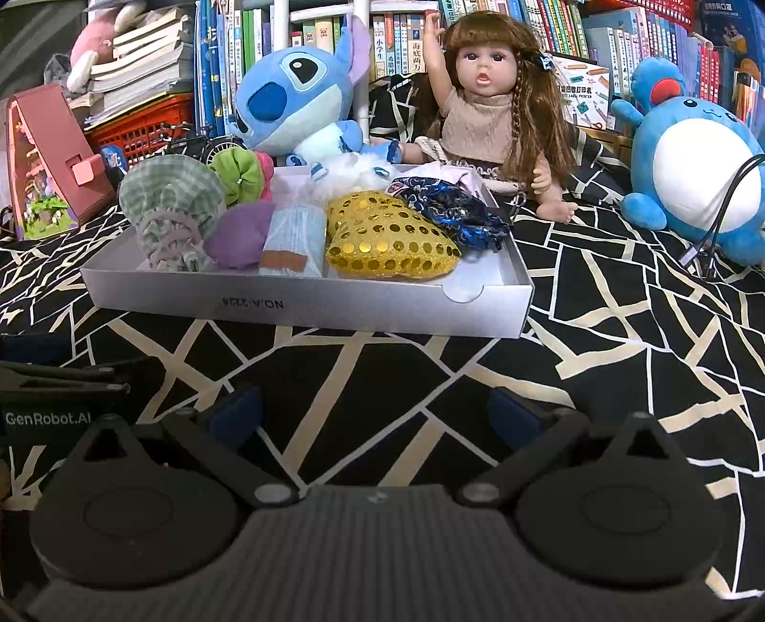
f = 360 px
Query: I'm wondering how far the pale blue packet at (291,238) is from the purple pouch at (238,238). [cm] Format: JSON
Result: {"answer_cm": 3.9}
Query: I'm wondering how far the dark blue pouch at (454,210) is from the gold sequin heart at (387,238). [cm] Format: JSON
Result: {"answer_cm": 4.7}
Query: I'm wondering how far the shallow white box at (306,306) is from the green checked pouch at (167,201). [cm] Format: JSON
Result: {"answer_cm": 11.6}
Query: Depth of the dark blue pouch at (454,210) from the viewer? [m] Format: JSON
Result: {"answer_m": 0.203}
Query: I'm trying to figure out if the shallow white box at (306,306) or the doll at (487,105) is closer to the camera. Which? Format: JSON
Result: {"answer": "shallow white box"}
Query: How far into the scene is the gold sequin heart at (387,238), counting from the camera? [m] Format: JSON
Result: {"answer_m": 0.189}
